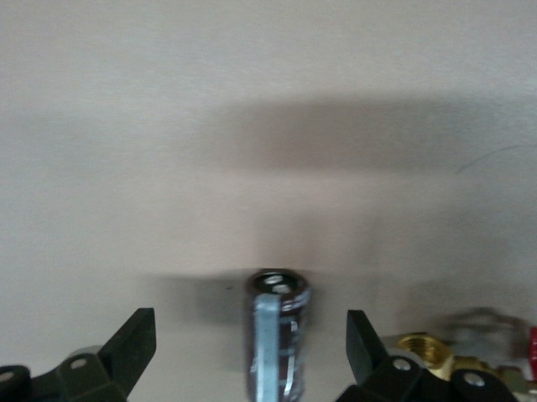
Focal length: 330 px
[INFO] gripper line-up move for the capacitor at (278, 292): Right 1.4 centimeters, then up 2.6 centimeters.
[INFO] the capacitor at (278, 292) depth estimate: 14.1 centimeters.
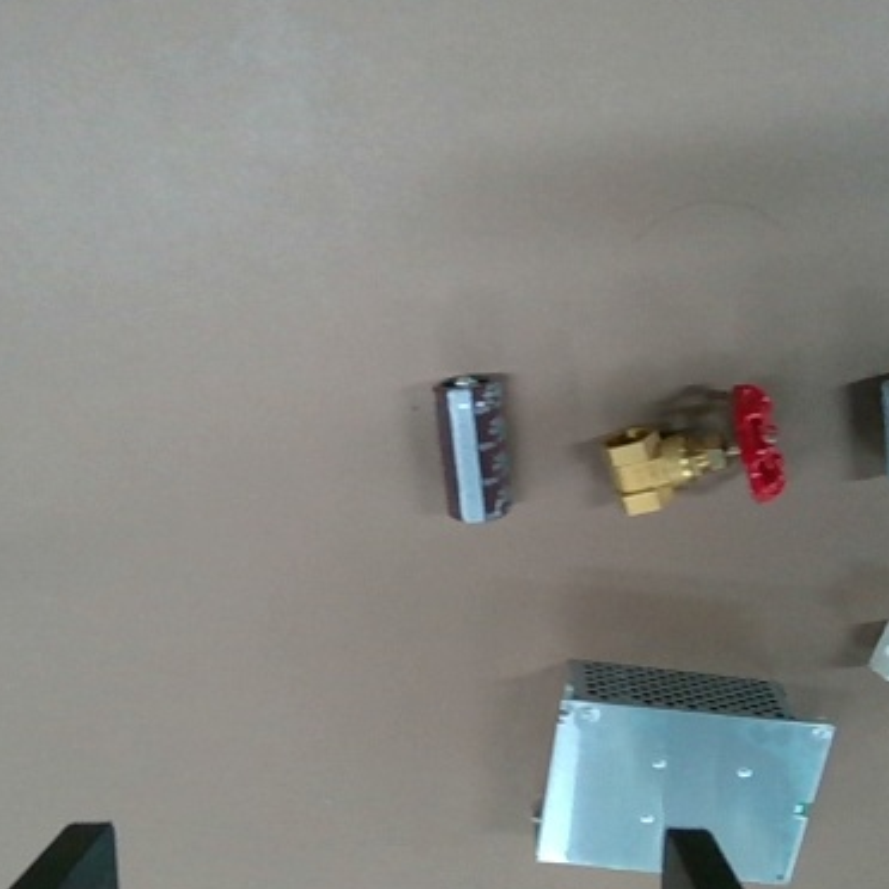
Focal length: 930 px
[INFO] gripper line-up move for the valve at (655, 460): Right 10.2 centimeters, then up 7.1 centimeters.
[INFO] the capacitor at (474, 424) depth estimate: 40.0 centimeters.
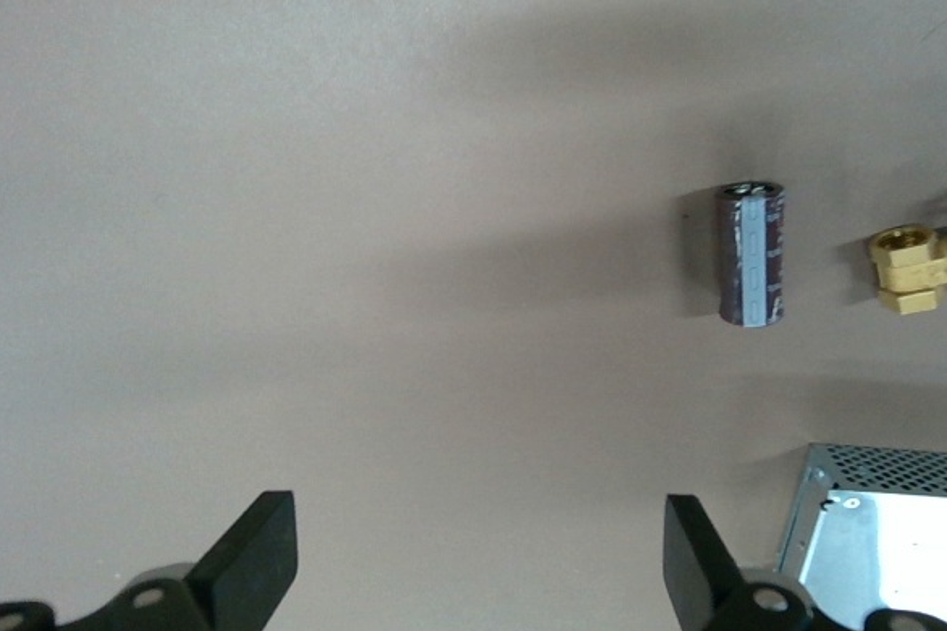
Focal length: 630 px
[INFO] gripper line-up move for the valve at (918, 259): Right 18.8 centimeters, then up 6.6 centimeters.
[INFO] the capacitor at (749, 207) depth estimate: 26.6 centimeters.
